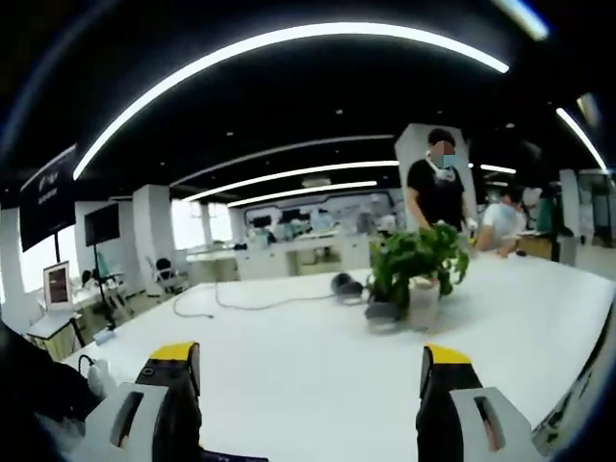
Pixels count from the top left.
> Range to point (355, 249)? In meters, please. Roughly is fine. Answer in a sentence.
That's 2.7 meters.
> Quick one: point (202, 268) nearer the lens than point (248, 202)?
yes
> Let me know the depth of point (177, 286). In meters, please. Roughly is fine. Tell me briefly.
2.8 meters, roughly.
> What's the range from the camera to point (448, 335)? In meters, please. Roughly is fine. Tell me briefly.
Approximately 0.4 meters.
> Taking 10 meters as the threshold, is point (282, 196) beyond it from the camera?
no
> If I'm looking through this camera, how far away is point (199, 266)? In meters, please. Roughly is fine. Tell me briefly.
Close to 3.0 meters.
